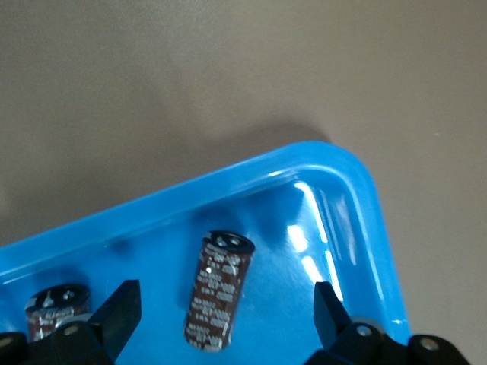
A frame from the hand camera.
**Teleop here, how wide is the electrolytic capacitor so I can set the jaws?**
2.5 cm

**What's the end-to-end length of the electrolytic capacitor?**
6.5 cm

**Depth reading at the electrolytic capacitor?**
15.2 cm

